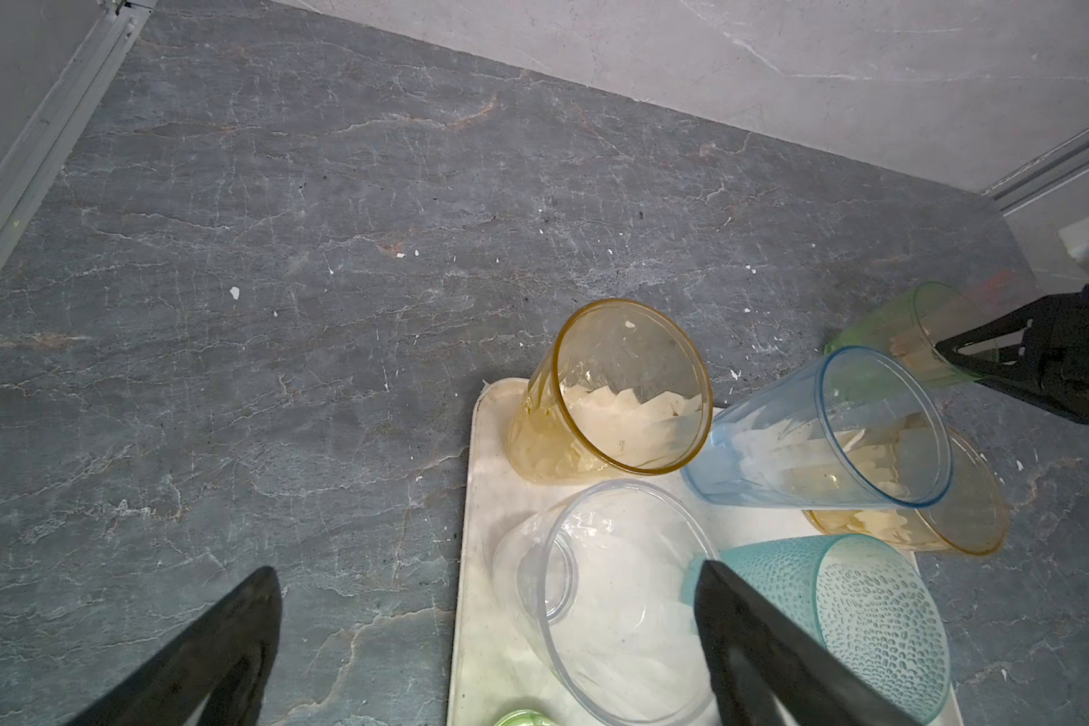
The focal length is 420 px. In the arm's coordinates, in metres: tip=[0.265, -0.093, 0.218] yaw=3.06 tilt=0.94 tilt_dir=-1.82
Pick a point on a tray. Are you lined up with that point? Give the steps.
Tray: pixel (501, 678)
Going straight down, the gripper lands at: (421, 581)
Gap right in the image ~ 0.053 m
Gap up in the image ~ -0.053 m
Image right, in the arm's axes = (cos(yaw), sin(yaw)) = (cos(3.06), sin(3.06)) = (-0.997, 0.082)
Image up, in the arm's axes = (-sin(yaw), cos(yaw)) = (-0.082, -0.997)
Move = gap right * image right + gap up * image up = 0.053 * (-0.997, 0.082) + (-0.053) * (-0.082, -0.997) = (-0.048, 0.057) m
Target = tip + move = (0.265, -0.093) + (-0.048, 0.057) = (0.217, -0.036) m
Distance to move = sqrt((-0.048)**2 + 0.057**2) = 0.075 m
Lined up (within 0.02 m)? 0.075 >= 0.02, so no
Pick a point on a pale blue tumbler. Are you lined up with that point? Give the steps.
Pale blue tumbler: pixel (792, 453)
Going straight down, the gripper lands at: (421, 581)
Gap right in the image ~ 0.199 m
Gap up in the image ~ 0.060 m
Image right, in the arm's axes = (cos(yaw), sin(yaw)) = (cos(3.06), sin(3.06)) = (-0.997, 0.082)
Image up, in the arm's axes = (-sin(yaw), cos(yaw)) = (-0.082, -0.997)
Move = gap right * image right + gap up * image up = 0.199 * (-0.997, 0.082) + 0.060 * (-0.082, -0.997) = (-0.203, -0.044) m
Target = tip + move = (0.265, -0.093) + (-0.203, -0.044) = (0.062, -0.137) m
Distance to move = sqrt((-0.203)**2 + (-0.044)**2) = 0.208 m
Lined up (within 0.02 m)? 0.208 >= 0.02, so no
